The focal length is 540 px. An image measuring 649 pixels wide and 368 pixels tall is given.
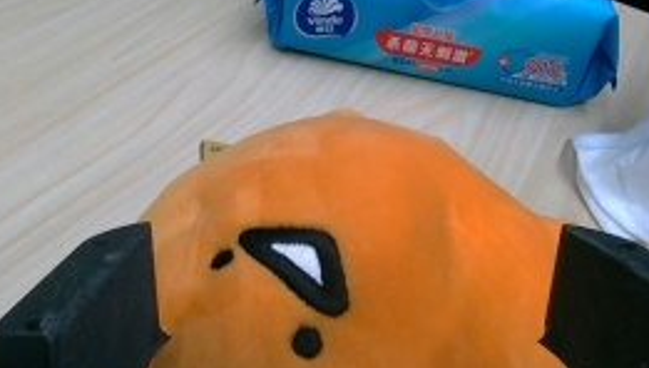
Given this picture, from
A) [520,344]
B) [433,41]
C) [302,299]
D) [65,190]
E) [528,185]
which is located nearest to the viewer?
[302,299]

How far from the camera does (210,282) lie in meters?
0.09

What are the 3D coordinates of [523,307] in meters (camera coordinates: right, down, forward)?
(0.041, 0.025, 0.111)

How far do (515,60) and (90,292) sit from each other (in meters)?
0.30

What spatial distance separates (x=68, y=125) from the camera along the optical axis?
278 millimetres

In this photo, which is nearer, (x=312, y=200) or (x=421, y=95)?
(x=312, y=200)

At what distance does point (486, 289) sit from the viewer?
4.71 inches

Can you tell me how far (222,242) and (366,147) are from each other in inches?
1.79

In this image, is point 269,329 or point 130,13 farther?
point 130,13

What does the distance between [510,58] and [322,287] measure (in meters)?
0.27

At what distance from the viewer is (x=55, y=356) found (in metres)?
0.06

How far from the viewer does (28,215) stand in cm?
23.7

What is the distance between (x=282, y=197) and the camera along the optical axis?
99 mm

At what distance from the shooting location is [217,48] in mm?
339

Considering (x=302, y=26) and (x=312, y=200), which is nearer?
(x=312, y=200)

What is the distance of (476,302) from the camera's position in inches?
4.59

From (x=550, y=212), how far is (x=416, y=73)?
0.377 ft

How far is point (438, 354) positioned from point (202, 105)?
0.746ft

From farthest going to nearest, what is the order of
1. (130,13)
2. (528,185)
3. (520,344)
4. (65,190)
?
(130,13)
(528,185)
(65,190)
(520,344)

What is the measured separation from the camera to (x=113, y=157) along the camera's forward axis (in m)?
0.27

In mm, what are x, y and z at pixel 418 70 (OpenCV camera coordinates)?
(56, -67, 331)

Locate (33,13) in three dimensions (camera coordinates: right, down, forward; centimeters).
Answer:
(-18.5, -10.8, 34.3)
